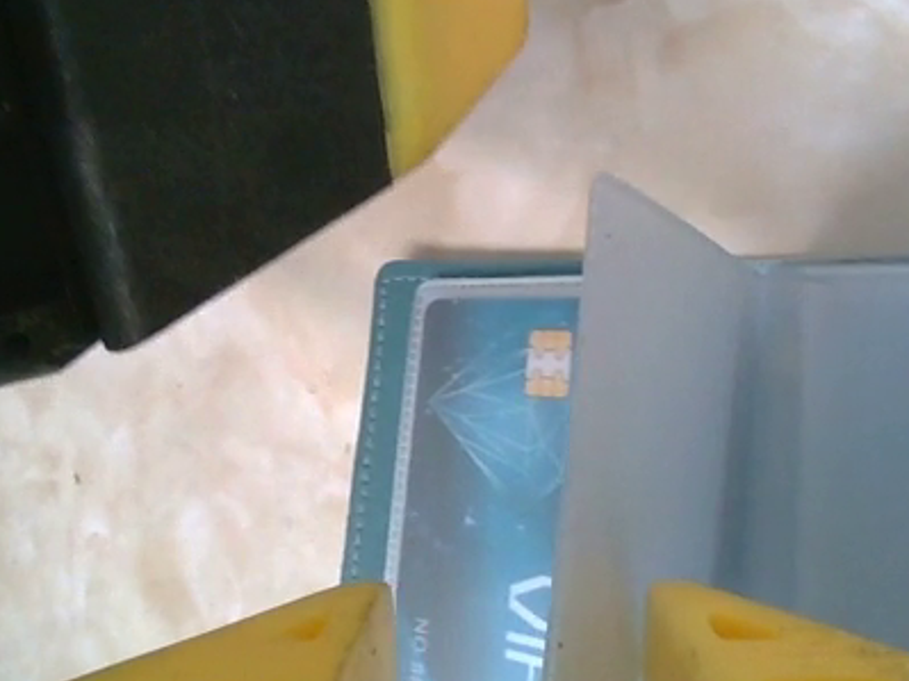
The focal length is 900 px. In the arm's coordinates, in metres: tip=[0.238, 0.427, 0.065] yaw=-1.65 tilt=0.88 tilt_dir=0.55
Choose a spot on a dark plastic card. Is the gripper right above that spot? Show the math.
Dark plastic card: pixel (481, 483)
Where the gripper would land: (552, 619)
Error right in the picture ≈ -0.037 m
Error up in the picture ≈ 0.015 m
Picture right, in the arm's axes = (cos(yaw), sin(yaw)) = (cos(-1.65), sin(-1.65)) = (-0.079, -0.997)
Picture up, in the arm's axes = (-sin(yaw), cos(yaw)) = (0.997, -0.079)
Move = error right * picture right + error up * picture up = -0.037 * (-0.079, -0.997) + 0.015 * (0.997, -0.079) = (0.018, 0.036) m
Target = tip + move = (0.238, 0.427) + (0.018, 0.036) = (0.256, 0.463) m
Length of the move = sqrt(0.018^2 + 0.036^2) = 0.040 m
Lined up (within 0.02 m)? 0.040 >= 0.02, so no
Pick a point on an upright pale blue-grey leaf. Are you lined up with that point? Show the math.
Upright pale blue-grey leaf: pixel (664, 415)
Where the gripper would land: (552, 619)
Error right in the picture ≈ 0.007 m
Error up in the picture ≈ 0.023 m
Picture right, in the arm's axes = (cos(yaw), sin(yaw)) = (cos(-1.65), sin(-1.65)) = (-0.079, -0.997)
Picture up, in the arm's axes = (-sin(yaw), cos(yaw)) = (0.997, -0.079)
Move = error right * picture right + error up * picture up = 0.007 * (-0.079, -0.997) + 0.023 * (0.997, -0.079) = (0.022, -0.009) m
Target = tip + move = (0.238, 0.427) + (0.022, -0.009) = (0.260, 0.418) m
Length of the move = sqrt(0.022^2 + (-0.009)^2) = 0.024 m
Lined up (within 0.02 m)? 0.024 >= 0.02, so no
